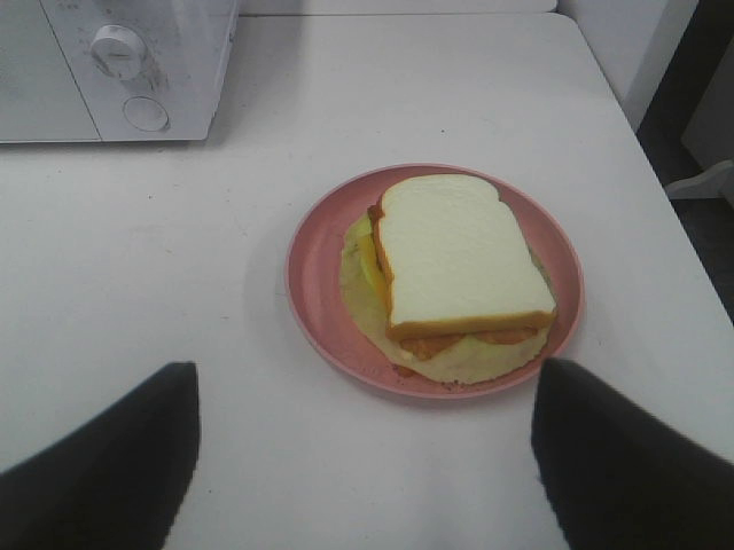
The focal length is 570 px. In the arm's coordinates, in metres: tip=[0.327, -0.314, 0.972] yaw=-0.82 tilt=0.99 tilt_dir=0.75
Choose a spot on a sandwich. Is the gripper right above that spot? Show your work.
Sandwich: at (459, 258)
Going straight down, the gripper lands: below the picture
Gap right in the picture ≈ 0.067 m
Gap up in the picture ≈ 0.176 m
Picture right, in the arm's axes = (cos(yaw), sin(yaw)) = (cos(-0.82), sin(-0.82)) = (0.682, -0.731)
Picture up, in the arm's axes = (-sin(yaw), cos(yaw)) = (0.731, 0.682)
Move = gap right × picture right + gap up × picture up = 0.067 × (0.682, -0.731) + 0.176 × (0.731, 0.682) = (0.174, 0.071) m
Target = tip + move = (0.327, -0.314) + (0.174, 0.071) = (0.501, -0.243) m
Distance to move = √(0.174² + 0.071²) = 0.188 m
Lined up (within 0.02 m)? 0.188 ≥ 0.02, so no
